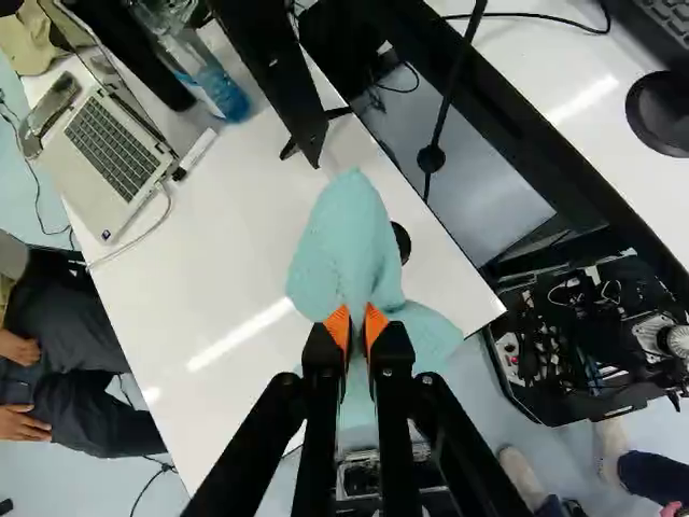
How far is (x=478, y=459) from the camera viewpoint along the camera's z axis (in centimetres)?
8.8

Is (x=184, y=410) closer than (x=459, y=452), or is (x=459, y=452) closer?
(x=459, y=452)

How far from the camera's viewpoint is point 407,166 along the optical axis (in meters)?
1.21

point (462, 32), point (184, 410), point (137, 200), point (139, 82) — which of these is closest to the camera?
point (462, 32)

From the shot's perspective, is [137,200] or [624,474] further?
[624,474]

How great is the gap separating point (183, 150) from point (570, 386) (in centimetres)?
127.1

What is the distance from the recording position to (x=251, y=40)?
0.690 feet

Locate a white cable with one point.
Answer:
(134, 242)

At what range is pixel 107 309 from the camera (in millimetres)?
472

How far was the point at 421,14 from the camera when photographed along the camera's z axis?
28.5cm

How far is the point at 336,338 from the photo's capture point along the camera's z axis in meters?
0.15

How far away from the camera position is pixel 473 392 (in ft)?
3.47

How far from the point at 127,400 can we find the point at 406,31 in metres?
1.84

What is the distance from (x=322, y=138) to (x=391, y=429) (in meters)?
0.39

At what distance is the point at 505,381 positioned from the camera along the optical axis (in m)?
0.98

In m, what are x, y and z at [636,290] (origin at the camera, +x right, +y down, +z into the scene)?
(0.960, 0.074, 0.846)

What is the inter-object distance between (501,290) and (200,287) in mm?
996

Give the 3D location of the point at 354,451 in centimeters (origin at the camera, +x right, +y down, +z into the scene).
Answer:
(0.4, 78.8, 109.7)
